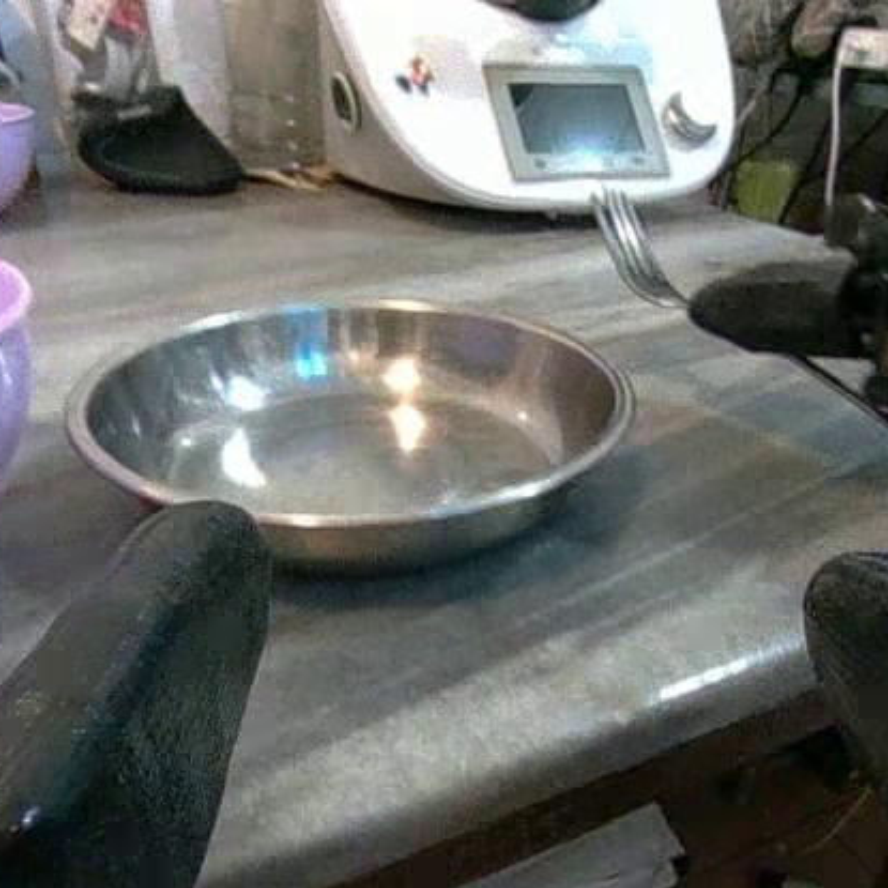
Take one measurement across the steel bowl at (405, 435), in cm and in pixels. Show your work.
True span ≈ 14.1 cm
Endpoints: (81, 450), (626, 426)
Span in pixels = √((626 - 81)² + (450 - 426)²) = 546 px
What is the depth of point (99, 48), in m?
0.622
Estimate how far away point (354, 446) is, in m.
0.279
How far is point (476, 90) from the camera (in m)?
0.550
